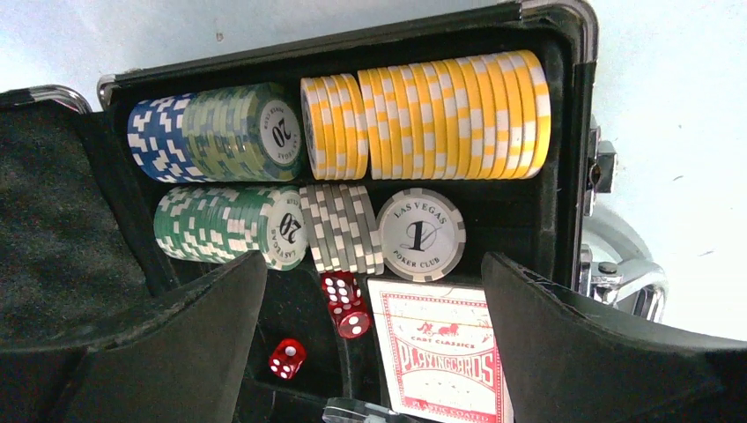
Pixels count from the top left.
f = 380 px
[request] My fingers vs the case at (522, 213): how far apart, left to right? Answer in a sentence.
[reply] The side offset from the fingertips to the case at (522, 213) works out to 2 in right.
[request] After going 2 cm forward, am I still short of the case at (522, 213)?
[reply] no
